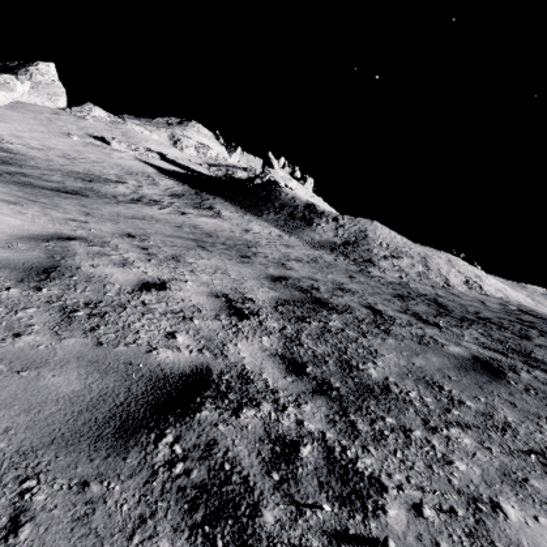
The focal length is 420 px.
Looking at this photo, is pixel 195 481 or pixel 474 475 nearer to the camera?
pixel 195 481

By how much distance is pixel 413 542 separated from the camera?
2.10 metres

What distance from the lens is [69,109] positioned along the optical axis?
148 feet

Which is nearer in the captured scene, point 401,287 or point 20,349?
point 20,349

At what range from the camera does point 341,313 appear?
6441 millimetres

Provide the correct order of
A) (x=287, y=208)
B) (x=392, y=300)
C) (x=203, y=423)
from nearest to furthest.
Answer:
(x=203, y=423), (x=392, y=300), (x=287, y=208)

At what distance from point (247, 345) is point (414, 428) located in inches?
61.7

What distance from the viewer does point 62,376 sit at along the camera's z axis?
2603 millimetres

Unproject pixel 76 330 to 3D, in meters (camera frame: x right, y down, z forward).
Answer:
(-1.50, 0.42, 3.22)

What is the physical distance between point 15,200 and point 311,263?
932 centimetres

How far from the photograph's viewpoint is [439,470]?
2754mm

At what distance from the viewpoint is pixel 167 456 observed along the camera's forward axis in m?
2.19

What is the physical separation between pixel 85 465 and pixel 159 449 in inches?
14.1

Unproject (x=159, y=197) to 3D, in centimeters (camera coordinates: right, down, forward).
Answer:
(-676, -457, 2431)

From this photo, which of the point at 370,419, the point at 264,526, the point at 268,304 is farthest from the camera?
the point at 268,304

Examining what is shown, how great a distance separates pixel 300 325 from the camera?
530 cm

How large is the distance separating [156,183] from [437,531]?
3029cm

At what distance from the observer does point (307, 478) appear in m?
2.36

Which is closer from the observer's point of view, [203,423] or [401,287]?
[203,423]

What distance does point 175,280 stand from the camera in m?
5.59

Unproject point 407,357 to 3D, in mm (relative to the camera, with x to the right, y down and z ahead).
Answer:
(1532, 920, 4983)

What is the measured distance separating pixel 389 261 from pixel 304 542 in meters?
20.4

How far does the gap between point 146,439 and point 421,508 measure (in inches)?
57.3
